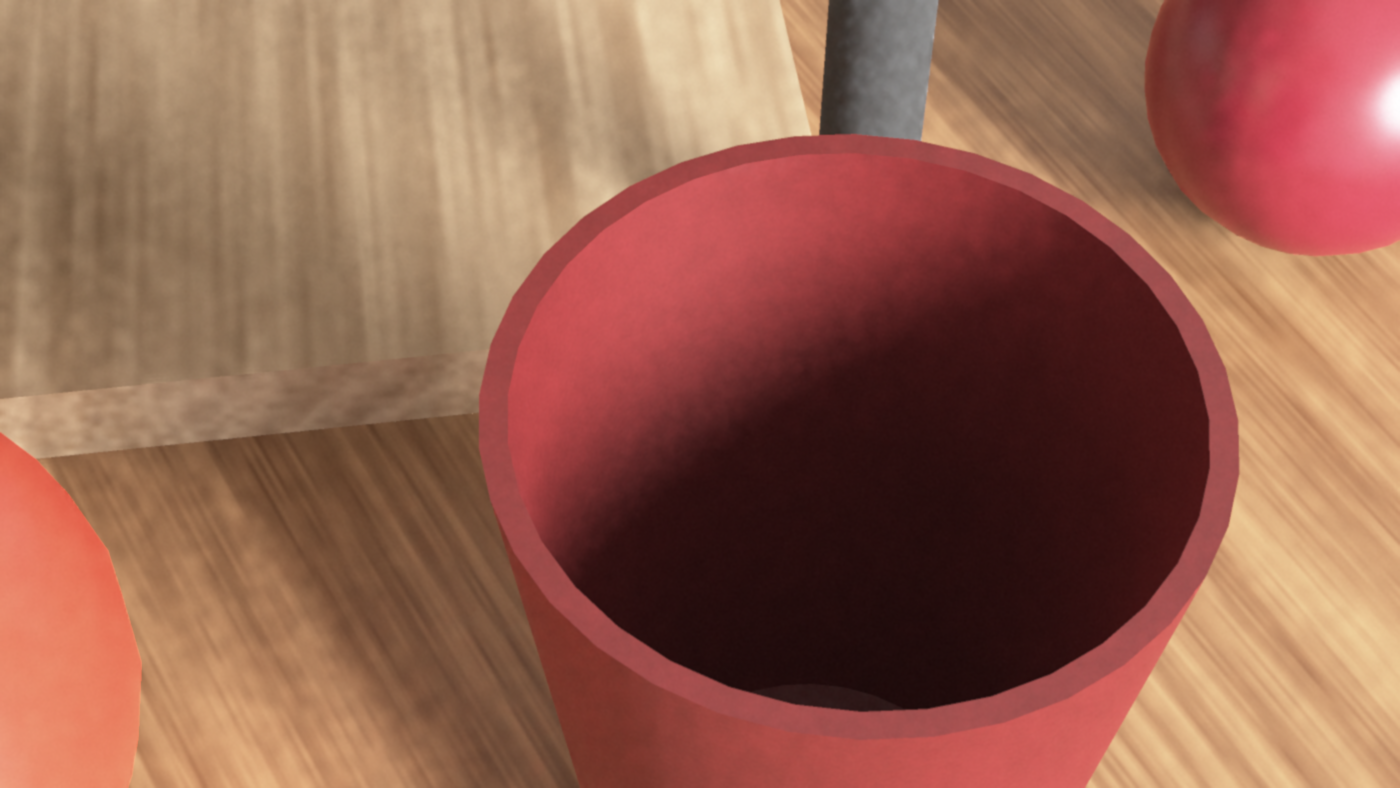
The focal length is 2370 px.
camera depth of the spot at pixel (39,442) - 36.1 cm.
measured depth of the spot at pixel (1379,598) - 35.1 cm.
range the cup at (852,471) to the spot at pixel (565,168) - 9.9 cm.
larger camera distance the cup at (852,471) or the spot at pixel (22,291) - The spot at pixel (22,291).
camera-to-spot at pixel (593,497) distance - 28.2 cm.
